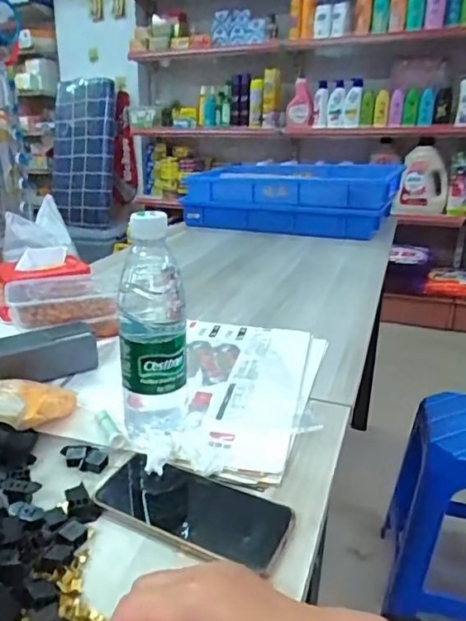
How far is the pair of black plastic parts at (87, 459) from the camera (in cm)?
50.7
